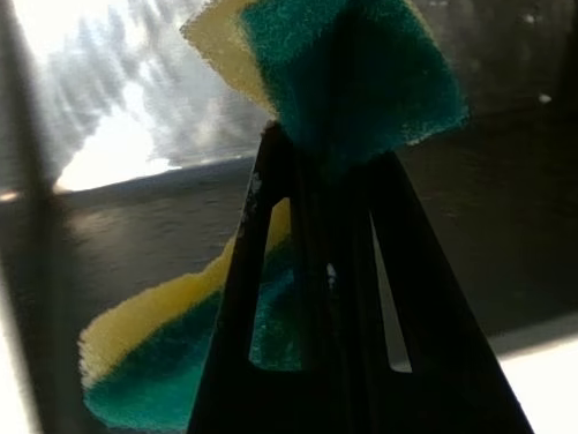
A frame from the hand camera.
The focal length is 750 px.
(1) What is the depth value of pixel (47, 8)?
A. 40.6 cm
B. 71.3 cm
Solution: A. 40.6 cm
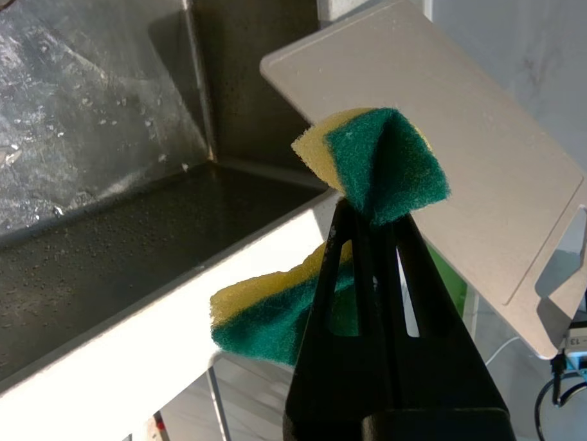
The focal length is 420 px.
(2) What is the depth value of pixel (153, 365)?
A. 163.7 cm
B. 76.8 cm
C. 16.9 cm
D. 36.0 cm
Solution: D. 36.0 cm
